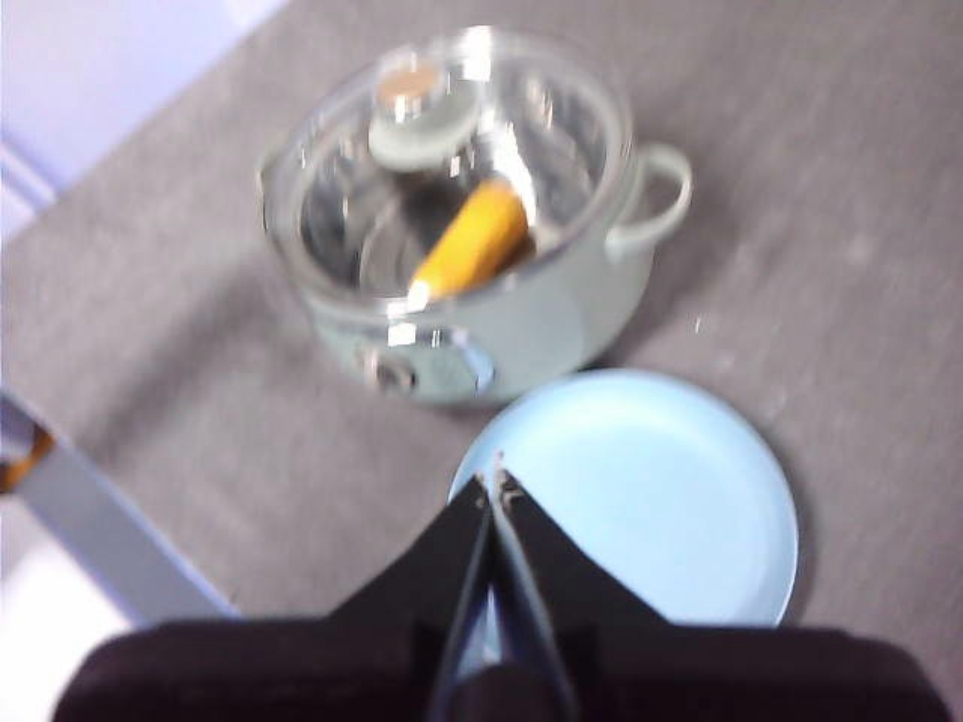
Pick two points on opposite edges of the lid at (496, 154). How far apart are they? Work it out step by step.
Actual span ≈ 23.8 cm
Edges: (265, 224), (630, 114)
Span in the image = √((630 − 265)² + (224 − 114)²) = 381 px
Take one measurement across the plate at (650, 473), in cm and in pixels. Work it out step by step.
Actual span ≈ 18.7 cm
Edges: (512, 404), (795, 567)
Span in the image = √((795 − 512)² + (567 − 404)²) = 327 px
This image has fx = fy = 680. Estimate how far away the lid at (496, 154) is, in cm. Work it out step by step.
Distance = focal length × actual span ÷ span in the image = 680 × 23.8 ÷ 381 = 42.5 cm
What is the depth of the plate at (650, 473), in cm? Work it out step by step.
Distance = focal length × actual span ÷ span in the image = 680 × 18.7 ÷ 327 = 38.9 cm
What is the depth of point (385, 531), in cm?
45.3
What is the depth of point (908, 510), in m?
0.38
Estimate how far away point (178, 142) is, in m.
0.76
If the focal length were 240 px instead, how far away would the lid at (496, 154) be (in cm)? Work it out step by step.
Distance = focal length × actual span ÷ span in the image = 240 × 23.8 ÷ 381 = 15.0 cm
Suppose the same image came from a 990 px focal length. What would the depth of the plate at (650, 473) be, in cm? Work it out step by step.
Distance = focal length × actual span ÷ span in the image = 990 × 18.7 ÷ 327 = 56.6 cm
